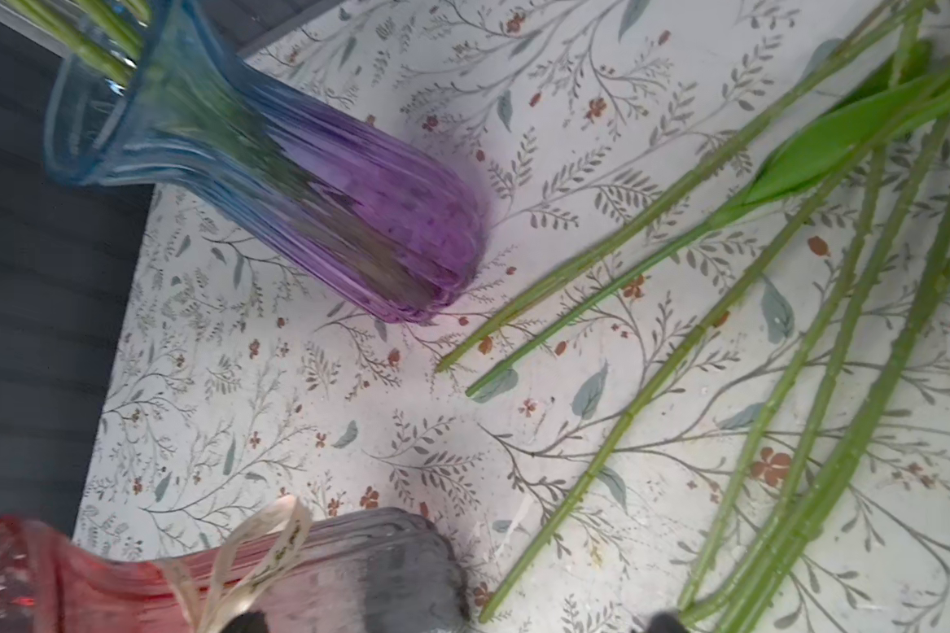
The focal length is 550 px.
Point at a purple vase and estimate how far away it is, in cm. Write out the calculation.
Position in the image: (333, 194)
Opposite edges: (131, 80), (432, 314)
Size in pixels = sqrt((432 - 131)**2 + (314 - 80)**2) = 381 px
True size ~ 20.3 cm
Distance from the camera = focal length * true size / size in pixels = 550 * 20.3 / 381 = 29.3 cm
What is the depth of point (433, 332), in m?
0.378
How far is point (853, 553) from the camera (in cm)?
21.9
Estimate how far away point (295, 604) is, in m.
0.230
